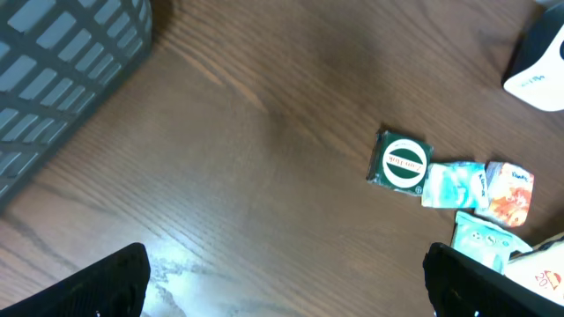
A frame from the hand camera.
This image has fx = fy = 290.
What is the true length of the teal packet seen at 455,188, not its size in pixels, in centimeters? I'd say 7.7 centimeters.
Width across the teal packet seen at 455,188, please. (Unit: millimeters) 53 millimeters, roughly.
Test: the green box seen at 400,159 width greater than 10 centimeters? No
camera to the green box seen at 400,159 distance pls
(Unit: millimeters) I'd say 330 millimeters.
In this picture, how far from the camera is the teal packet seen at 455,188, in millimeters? Close to 333 millimeters.
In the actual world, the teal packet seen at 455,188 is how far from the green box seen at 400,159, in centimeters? My estimate is 7.4 centimeters.
